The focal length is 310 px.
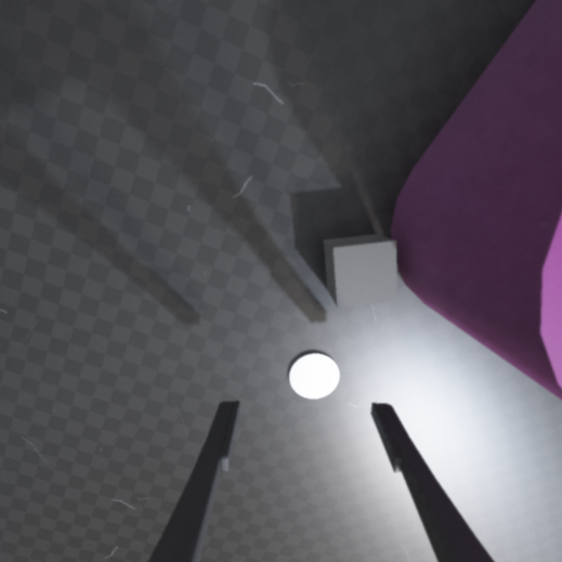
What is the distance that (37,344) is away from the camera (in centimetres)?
15.5

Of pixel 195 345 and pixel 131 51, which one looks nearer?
pixel 131 51

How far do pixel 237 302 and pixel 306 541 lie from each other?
0.526 feet

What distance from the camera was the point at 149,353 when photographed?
0.158 meters

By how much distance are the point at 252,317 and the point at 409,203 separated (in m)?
0.087

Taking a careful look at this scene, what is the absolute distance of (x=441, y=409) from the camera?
0.169 metres

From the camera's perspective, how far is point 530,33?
0.110m

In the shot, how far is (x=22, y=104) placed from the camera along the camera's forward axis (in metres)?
0.129

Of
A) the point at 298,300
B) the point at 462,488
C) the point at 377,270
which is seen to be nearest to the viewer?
the point at 377,270

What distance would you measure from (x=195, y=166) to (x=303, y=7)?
0.074 metres

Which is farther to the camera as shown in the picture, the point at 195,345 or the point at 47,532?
the point at 47,532

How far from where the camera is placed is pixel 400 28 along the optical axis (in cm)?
12.5

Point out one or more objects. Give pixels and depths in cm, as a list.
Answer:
- block (361, 270): 12.3 cm
- coin (314, 375): 16.0 cm

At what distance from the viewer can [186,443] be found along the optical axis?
17.1 cm

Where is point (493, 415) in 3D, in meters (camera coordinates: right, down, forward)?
(0.118, 0.075, 0.171)

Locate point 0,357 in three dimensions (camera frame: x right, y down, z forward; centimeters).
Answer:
(-13.8, 3.8, 15.7)

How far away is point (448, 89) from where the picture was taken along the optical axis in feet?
0.427

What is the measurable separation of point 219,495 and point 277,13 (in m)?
0.237
